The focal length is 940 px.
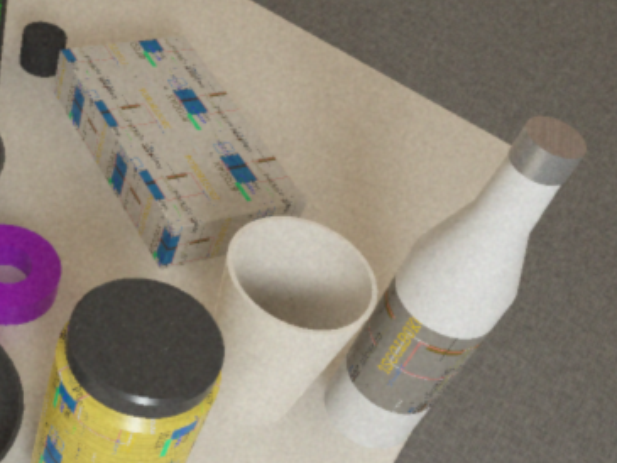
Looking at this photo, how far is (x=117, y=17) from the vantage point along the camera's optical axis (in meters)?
0.832

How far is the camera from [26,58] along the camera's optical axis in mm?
734

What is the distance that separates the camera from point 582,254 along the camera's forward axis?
192.9cm

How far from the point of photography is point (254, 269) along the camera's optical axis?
1.862 feet

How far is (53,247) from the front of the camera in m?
0.598

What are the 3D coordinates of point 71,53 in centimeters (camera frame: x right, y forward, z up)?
(-17.8, 70.7, 13.5)

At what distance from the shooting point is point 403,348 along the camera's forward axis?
0.536m

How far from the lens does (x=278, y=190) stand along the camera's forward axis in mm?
674

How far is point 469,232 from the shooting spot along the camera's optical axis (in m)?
0.495

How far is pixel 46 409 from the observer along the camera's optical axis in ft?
1.463
